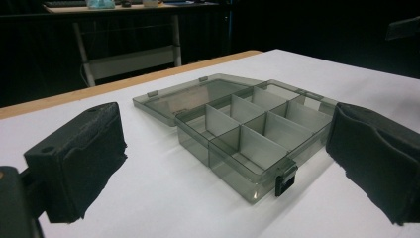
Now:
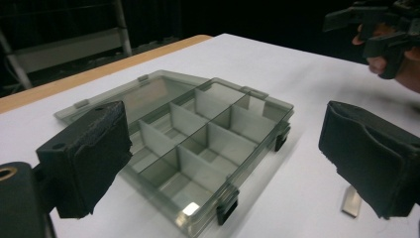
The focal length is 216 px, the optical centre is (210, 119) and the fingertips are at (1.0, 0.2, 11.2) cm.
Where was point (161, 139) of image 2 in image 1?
[226, 120]
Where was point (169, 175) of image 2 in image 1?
[230, 152]
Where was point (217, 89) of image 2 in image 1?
[273, 90]
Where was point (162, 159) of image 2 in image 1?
[225, 136]
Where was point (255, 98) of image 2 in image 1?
[310, 99]
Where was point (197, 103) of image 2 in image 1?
[254, 98]
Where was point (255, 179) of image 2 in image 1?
[310, 167]
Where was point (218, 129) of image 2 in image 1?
[277, 117]
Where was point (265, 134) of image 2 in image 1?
[323, 125]
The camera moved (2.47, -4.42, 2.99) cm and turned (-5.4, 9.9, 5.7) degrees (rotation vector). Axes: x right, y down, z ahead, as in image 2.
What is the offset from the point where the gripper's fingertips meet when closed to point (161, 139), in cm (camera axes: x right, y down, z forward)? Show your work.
Match in image 1: (226, 120)
Lens distortion: small
With the camera's turn undone = (226, 120) rotated by (5.4, -9.9, -5.7) degrees = (188, 100)
Shift in y = 100 - 139 = -39 px
Pixels from centre = 100 - 119 = -19 px
Depth = (focal length * move down - pixels from centre * move ahead) / shift = (216 * (-4.42) - (-19) * 2.99) / (-39) = (-954.72 - (-56.81)) / (-39) = -897.91 / (-39) = 23.0 cm
Right of the camera = (x - centre x) * depth / focal length = (161 - 210) * 23.0 / 216 = -5.2 cm
Down from the camera = (y - centre y) * depth / focal length = (139 - 119) * 23.0 / 216 = 2.1 cm
From the fingertips = (right, down, depth) - fingertips = (-5.2, 2.1, 23.0) - (1.0, 0.2, 11.2) = (-6.2, 1.9, 11.8) cm
Between the fingers? no
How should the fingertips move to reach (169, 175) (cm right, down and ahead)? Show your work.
Match in image 1: (230, 152)
Lens distortion: small
With the camera's turn undone = (230, 152) rotated by (5.4, -9.9, -5.7) degrees = (195, 131)
Shift in y = 131 - 175 = -44 px
Pixels from centre = 131 - 119 = 12 px
Depth = (focal length * move down - pixels from centre * move ahead) / shift = (216 * (-4.42) - 12 * 2.99) / (-44) = (-954.72 - 35.88) / (-44) = -990.6 / (-44) = 22.5 cm
Right of the camera = (x - centre x) * depth / focal length = (169 - 210) * 22.5 / 216 = -4.3 cm
Down from the camera = (y - centre y) * depth / focal length = (175 - 119) * 22.5 / 216 = 5.8 cm
From the fingertips = (right, down, depth) - fingertips = (-4.3, 5.8, 22.5) - (1.0, 0.2, 11.2) = (-5.3, 5.6, 11.3) cm
Between the fingers? no
